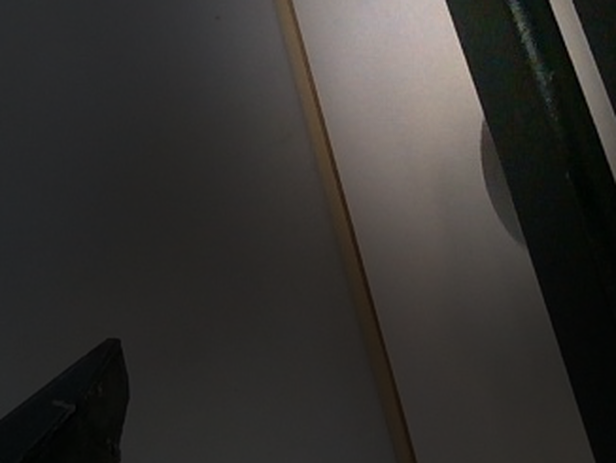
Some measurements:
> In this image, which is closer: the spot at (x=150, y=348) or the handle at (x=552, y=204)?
The handle at (x=552, y=204)
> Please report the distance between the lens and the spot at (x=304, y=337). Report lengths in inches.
9.5in
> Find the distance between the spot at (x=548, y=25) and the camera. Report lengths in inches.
3.6in
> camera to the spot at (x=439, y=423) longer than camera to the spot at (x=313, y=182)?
Nope
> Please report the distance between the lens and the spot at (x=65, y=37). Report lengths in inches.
9.7in
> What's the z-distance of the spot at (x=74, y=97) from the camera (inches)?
9.6in
